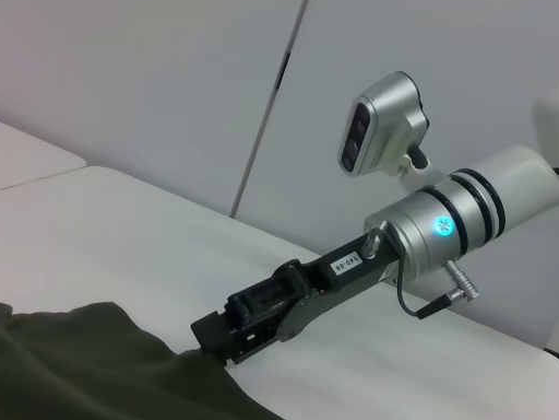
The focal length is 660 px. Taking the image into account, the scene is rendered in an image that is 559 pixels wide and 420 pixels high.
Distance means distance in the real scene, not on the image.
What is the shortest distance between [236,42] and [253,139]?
10.9 cm

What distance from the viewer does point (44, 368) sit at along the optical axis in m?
0.377

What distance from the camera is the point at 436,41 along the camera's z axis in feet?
2.290

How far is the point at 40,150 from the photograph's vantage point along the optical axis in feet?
2.577

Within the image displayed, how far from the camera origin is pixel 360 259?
1.522 feet

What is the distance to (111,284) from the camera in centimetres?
53.2

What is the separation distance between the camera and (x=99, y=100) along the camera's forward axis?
80.4cm

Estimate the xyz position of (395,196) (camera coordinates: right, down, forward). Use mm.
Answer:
(130, -15, 746)

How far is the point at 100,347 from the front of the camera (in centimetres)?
43.3

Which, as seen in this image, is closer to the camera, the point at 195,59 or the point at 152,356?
the point at 152,356

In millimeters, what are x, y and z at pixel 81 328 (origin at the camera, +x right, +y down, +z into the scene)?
(-133, 80, 446)

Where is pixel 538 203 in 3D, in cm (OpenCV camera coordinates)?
(18.9, -0.4, 49.3)

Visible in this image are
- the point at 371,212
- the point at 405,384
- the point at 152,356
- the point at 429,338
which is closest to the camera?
the point at 152,356

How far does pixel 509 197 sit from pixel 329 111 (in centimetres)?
29.8

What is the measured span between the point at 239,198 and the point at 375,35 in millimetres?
240

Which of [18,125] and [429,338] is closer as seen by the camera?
[429,338]

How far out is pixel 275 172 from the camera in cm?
77.3

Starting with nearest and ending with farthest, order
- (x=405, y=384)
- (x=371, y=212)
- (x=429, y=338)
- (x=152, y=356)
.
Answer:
(x=152, y=356) < (x=405, y=384) < (x=429, y=338) < (x=371, y=212)

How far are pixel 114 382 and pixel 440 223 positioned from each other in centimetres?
24.3

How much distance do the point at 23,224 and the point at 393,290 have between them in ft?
1.304

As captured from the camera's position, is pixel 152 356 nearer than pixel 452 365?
Yes

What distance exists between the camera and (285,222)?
785 millimetres

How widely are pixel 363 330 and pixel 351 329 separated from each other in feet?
0.044
